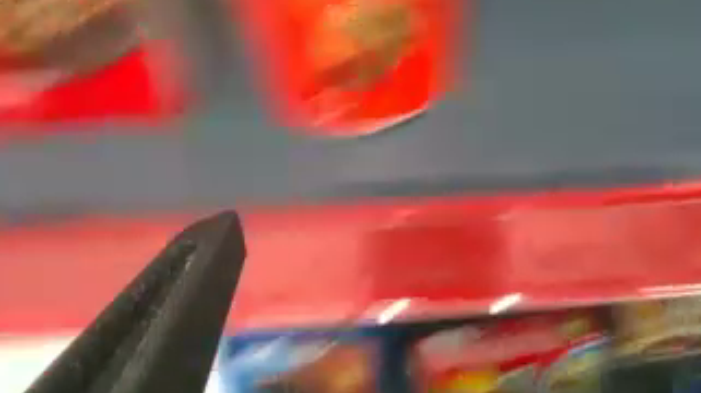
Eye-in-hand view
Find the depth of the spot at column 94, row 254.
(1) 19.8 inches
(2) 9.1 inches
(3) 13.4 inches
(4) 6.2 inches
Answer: (2)
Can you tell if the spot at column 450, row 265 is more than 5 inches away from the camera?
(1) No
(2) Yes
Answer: (2)
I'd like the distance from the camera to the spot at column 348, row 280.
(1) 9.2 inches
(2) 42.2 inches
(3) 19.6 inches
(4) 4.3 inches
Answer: (1)
